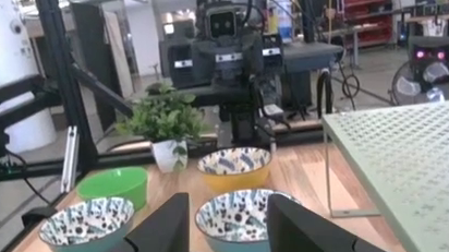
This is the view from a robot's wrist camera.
Along the gripper's pointing direction, would the patterned bowls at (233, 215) lie beyond a 13 cm advance? (yes/no)
=> Yes.
Measure how far the patterned bowls sits above or below the gripper's centerline in the wrist view. (in centimetres) Digits only. Use signs: + is down.
=> +18.2
The patterned bowls, left of the hand or right of it?
=> right
